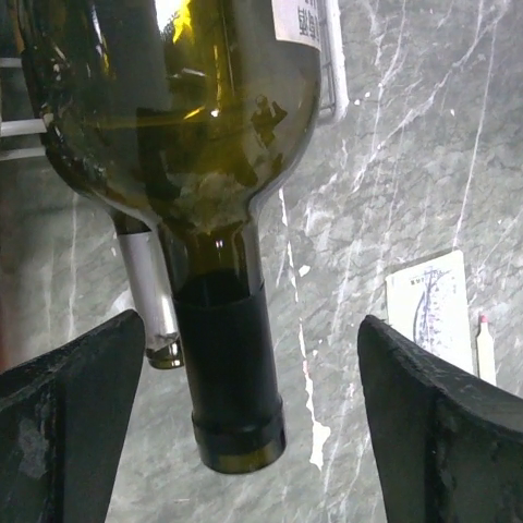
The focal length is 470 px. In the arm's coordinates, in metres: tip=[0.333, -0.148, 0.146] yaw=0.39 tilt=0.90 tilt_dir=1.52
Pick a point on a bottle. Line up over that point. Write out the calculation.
Bottle: pixel (175, 82)
Going straight down, the gripper lands at: (249, 319)
Error right in the image ≈ -0.034 m
Error up in the image ≈ 0.060 m
Image right, in the arm's axes = (cos(yaw), sin(yaw)) = (cos(0.39), sin(0.39)) = (0.925, 0.380)
Image up, in the arm's axes = (-sin(yaw), cos(yaw)) = (-0.380, 0.925)
Move = error right * image right + error up * image up = -0.034 * (0.925, 0.380) + 0.060 * (-0.380, 0.925) = (-0.054, 0.043) m
Target = tip + move = (0.333, -0.148) + (-0.054, 0.043) = (0.279, -0.105) m
Distance to move = sqrt((-0.054)^2 + 0.043^2) = 0.069 m
Lined up before the move (within 0.02 m)? 0.069 >= 0.02, so no
